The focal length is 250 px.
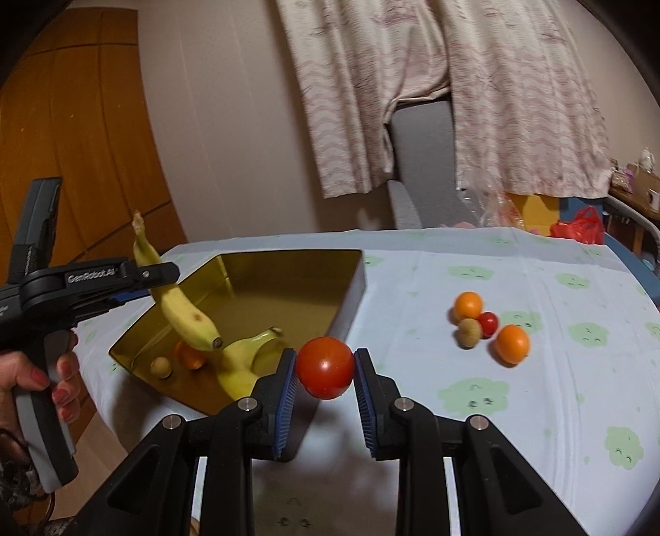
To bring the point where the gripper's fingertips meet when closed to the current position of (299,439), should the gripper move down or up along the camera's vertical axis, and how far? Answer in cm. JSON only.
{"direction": "down", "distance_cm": 8.2}

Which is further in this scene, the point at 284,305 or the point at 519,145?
the point at 519,145

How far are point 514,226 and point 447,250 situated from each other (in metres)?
0.389

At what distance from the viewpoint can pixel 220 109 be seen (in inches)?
43.51

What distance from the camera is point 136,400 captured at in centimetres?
22.9

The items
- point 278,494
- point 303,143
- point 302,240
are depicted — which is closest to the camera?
point 278,494

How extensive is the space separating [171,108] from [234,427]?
1.865m

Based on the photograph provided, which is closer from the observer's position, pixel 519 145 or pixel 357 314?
pixel 357 314

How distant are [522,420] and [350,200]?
1286mm

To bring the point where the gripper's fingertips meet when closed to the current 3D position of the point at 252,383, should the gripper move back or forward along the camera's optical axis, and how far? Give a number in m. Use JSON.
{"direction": "forward", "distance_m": 0.075}

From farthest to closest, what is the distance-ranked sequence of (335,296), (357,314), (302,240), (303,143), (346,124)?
(303,143) → (346,124) → (302,240) → (335,296) → (357,314)

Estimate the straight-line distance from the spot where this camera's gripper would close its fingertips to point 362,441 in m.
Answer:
0.096

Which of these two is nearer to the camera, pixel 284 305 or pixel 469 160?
pixel 284 305

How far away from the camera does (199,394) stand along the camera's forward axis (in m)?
0.233

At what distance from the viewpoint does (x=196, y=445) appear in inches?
2.40

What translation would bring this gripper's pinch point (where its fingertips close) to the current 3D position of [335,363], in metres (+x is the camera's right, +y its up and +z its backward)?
(0.004, 0.004, 0.022)

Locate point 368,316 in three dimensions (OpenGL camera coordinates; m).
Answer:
(0.053, -0.034, -0.302)

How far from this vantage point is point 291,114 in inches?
42.39

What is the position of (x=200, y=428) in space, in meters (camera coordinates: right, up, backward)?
(-0.041, -0.046, -0.067)

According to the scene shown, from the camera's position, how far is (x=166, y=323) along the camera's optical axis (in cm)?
34.1

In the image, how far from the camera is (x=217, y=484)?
4.3 centimetres

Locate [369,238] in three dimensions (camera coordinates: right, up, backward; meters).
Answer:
(0.091, 0.100, -0.500)

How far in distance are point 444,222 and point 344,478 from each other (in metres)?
0.993

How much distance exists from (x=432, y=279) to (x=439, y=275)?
0.017 meters

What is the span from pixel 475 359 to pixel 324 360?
0.183 metres

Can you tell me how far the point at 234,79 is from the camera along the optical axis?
3.235ft

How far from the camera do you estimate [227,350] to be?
0.249m
